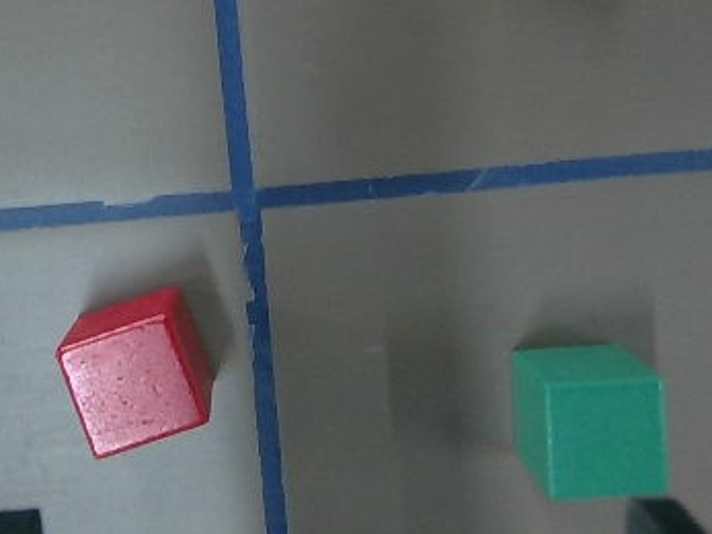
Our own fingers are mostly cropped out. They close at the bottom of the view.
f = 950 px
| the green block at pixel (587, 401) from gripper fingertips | 10.0 inches |
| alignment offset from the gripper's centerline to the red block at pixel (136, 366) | 2.4 inches to the left, 1.5 inches down |
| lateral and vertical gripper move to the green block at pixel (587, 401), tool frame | 4.7 inches to the right, 2.1 inches down |
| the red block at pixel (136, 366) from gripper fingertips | 8.8 inches |
